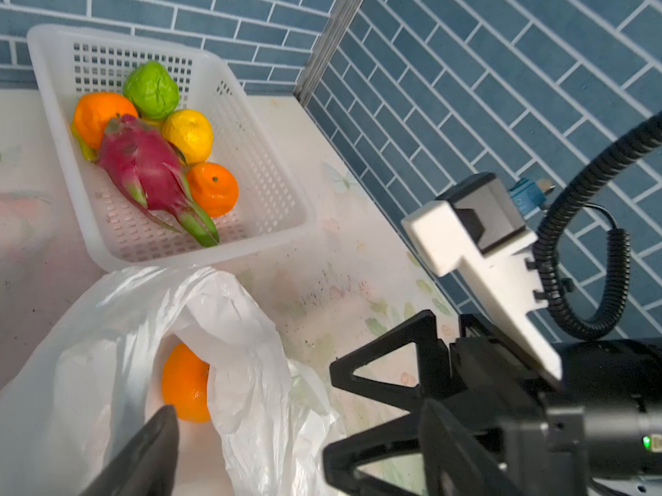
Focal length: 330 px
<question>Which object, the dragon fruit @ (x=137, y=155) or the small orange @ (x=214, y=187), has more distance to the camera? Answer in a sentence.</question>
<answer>Ranking the dragon fruit @ (x=137, y=155) and the small orange @ (x=214, y=187) by depth, the farther comes out as the small orange.</answer>
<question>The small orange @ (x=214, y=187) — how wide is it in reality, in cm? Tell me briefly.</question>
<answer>The small orange @ (x=214, y=187) has a width of 7.5 centimetres.</answer>
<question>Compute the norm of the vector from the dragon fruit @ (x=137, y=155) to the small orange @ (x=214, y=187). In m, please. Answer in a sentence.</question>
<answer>A straight line from the dragon fruit @ (x=137, y=155) to the small orange @ (x=214, y=187) would be 0.106 metres long.</answer>
